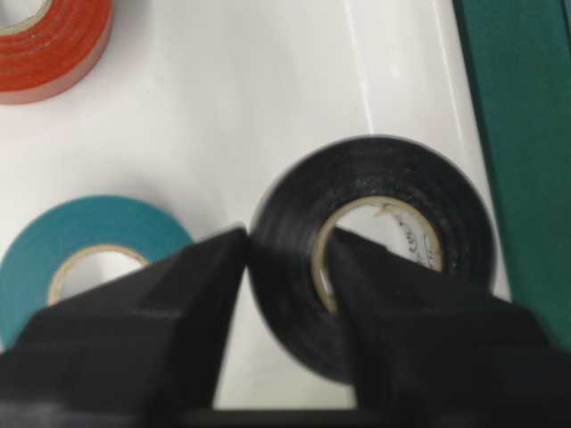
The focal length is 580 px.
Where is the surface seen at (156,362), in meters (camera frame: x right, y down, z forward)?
(-0.018, 0.020, 0.084)

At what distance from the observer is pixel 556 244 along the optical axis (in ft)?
0.874

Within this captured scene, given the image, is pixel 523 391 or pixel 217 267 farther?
pixel 217 267

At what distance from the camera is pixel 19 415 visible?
0.078m

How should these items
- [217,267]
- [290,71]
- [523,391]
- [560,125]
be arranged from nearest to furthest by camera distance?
[523,391] → [217,267] → [290,71] → [560,125]

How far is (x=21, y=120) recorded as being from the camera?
8.19 inches

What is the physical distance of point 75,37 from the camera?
0.639ft

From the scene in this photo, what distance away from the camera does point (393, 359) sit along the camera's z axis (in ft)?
0.287

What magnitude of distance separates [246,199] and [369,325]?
0.133m

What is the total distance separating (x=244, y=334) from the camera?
227 mm

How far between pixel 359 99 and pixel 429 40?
1.60 inches

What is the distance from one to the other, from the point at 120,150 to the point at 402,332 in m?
0.161

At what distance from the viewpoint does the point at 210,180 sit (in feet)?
0.742

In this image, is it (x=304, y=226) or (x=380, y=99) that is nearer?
(x=304, y=226)

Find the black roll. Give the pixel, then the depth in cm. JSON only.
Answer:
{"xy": [375, 169], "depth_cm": 14.3}

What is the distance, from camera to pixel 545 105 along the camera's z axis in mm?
268

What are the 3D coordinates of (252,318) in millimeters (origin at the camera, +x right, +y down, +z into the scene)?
(-11, 38, 228)

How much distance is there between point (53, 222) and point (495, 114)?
0.192 m
